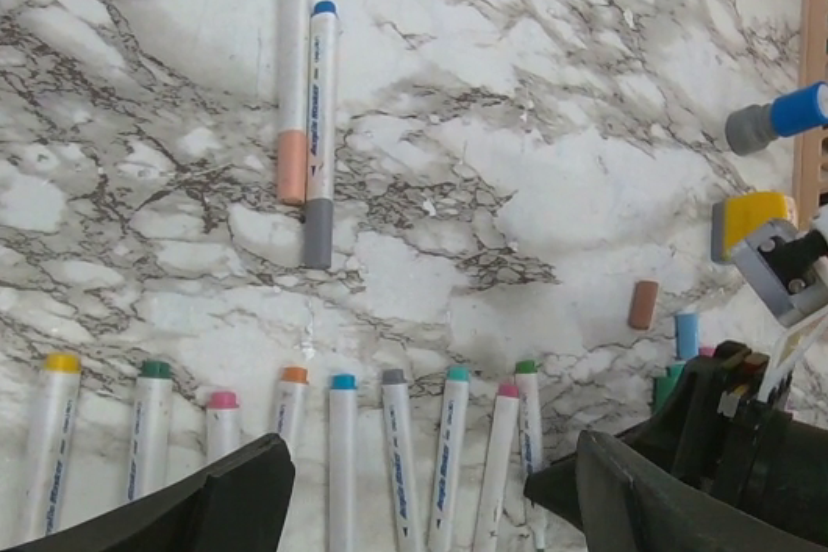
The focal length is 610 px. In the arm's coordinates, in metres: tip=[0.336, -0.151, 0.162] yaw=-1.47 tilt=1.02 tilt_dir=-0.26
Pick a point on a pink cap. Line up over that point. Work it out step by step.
Pink cap: at (225, 399)
Spot straight below the gripper: (277, 424)
Offset right in the picture ≈ -0.024 m
Offset up in the picture ≈ 0.011 m
Picture right, in the arm's axes = (cos(yaw), sin(yaw)) = (cos(-1.47), sin(-1.47)) = (0.101, -0.995)
Picture up, in the arm's axes = (-sin(yaw), cos(yaw)) = (0.995, 0.101)
Move = offset right · picture right + offset up · picture up = -0.024 · (0.101, -0.995) + 0.011 · (0.995, 0.101) = (0.009, 0.025) m
New position = tip + move = (0.336, -0.151) + (0.009, 0.025) = (0.345, -0.126) m
Distance to move = √(0.009² + 0.025²) = 0.027 m
Lined up before moving (within 0.02 m)? 0.027 ≥ 0.02, so no
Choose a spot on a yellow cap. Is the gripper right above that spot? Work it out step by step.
Yellow cap: at (58, 362)
Spot straight below the gripper: (277, 424)
Offset right in the picture ≈ -0.084 m
Offset up in the picture ≈ 0.026 m
Picture right, in the arm's axes = (cos(yaw), sin(yaw)) = (cos(-1.47), sin(-1.47)) = (0.101, -0.995)
Picture up, in the arm's axes = (-sin(yaw), cos(yaw)) = (0.995, 0.101)
Move = offset right · picture right + offset up · picture up = -0.084 · (0.101, -0.995) + 0.026 · (0.995, 0.101) = (0.017, 0.086) m
New position = tip + move = (0.336, -0.151) + (0.017, 0.086) = (0.353, -0.065) m
Distance to move = √(0.017² + 0.086²) = 0.088 m
Lined up (within 0.02 m)? 0.088 ≥ 0.02, so no
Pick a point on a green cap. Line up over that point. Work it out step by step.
Green cap: at (152, 368)
Spot straight below the gripper: (277, 424)
Offset right in the picture ≈ -0.052 m
Offset up in the picture ≈ 0.024 m
Picture right, in the arm's axes = (cos(yaw), sin(yaw)) = (cos(-1.47), sin(-1.47)) = (0.101, -0.995)
Picture up, in the arm's axes = (-sin(yaw), cos(yaw)) = (0.995, 0.101)
Move = offset right · picture right + offset up · picture up = -0.052 · (0.101, -0.995) + 0.024 · (0.995, 0.101) = (0.019, 0.054) m
New position = tip + move = (0.336, -0.151) + (0.019, 0.054) = (0.355, -0.097) m
Distance to move = √(0.019² + 0.054²) = 0.057 m
Lined up before moving (within 0.02 m)? 0.057 ≥ 0.02, so no
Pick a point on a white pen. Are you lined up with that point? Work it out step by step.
White pen: at (506, 404)
Spot straight below the gripper: (277, 424)
Offset right in the picture ≈ 0.120 m
Offset up in the picture ≈ 0.009 m
Picture right, in the arm's axes = (cos(yaw), sin(yaw)) = (cos(-1.47), sin(-1.47)) = (0.101, -0.995)
Picture up, in the arm's axes = (-sin(yaw), cos(yaw)) = (0.995, 0.101)
Move = offset right · picture right + offset up · picture up = 0.120 · (0.101, -0.995) + 0.009 · (0.995, 0.101) = (0.021, -0.118) m
New position = tip + move = (0.336, -0.151) + (0.021, -0.118) = (0.357, -0.269) m
Distance to move = √(0.021² + (-0.118)²) = 0.120 m
Lined up (within 0.02 m)? 0.120 ≥ 0.02, so no
